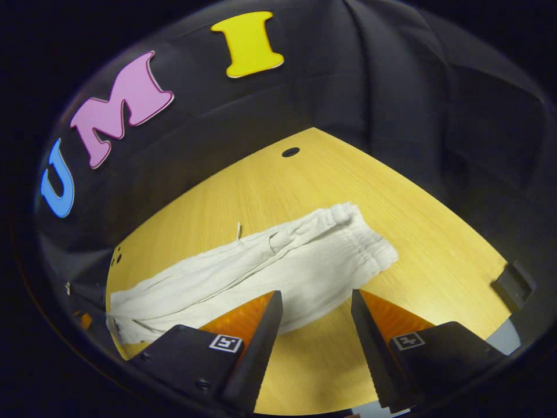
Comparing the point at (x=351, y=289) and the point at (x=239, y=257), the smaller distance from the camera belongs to the point at (x=351, y=289).
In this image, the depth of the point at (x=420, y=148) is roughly 16.7 inches.
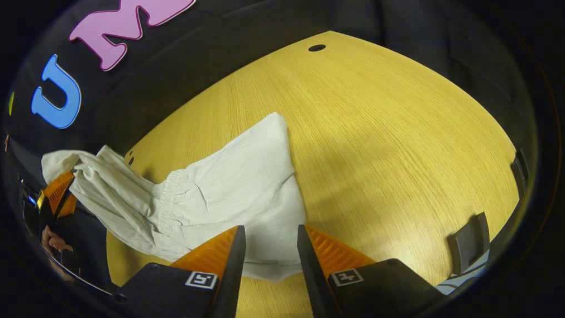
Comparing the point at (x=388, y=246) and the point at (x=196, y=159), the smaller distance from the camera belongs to the point at (x=388, y=246).
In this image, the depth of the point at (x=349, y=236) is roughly 6.4 inches.
